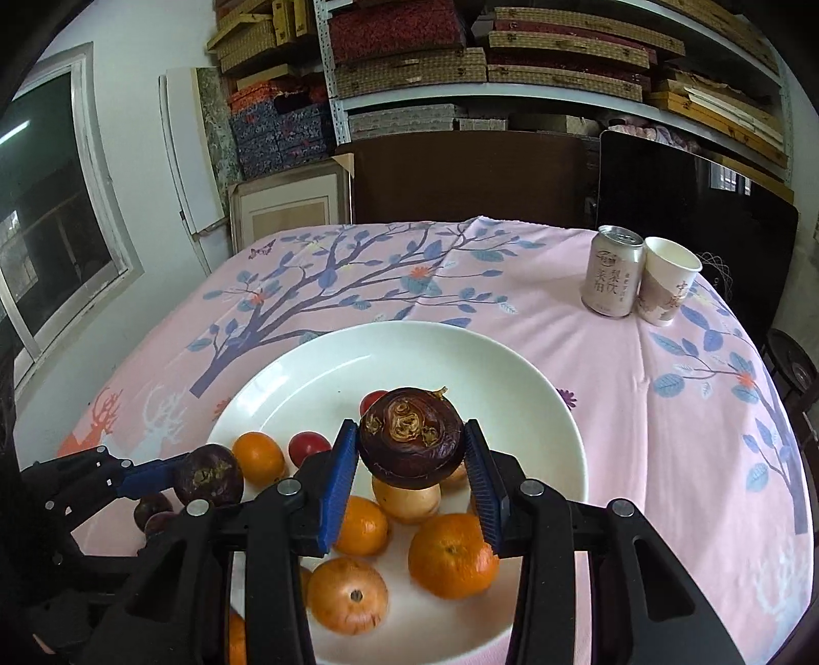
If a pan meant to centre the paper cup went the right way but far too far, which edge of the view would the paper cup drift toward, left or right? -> left
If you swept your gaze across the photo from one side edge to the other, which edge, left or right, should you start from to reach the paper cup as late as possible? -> left
